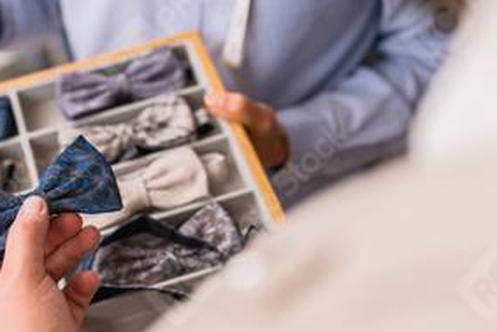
<question>How far is the gray bow tie @ (143, 130) from the blue patterned bow tie @ (2, 208) (centimetres)? A rough figure will do. Write numbers in words.</question>
<answer>Eighteen centimetres.</answer>
<question>Report the longest visible dimension of the gray bow tie @ (143, 130). (in centimetres) A rough figure will do. Write numbers in words.</question>
<answer>Eleven centimetres.</answer>
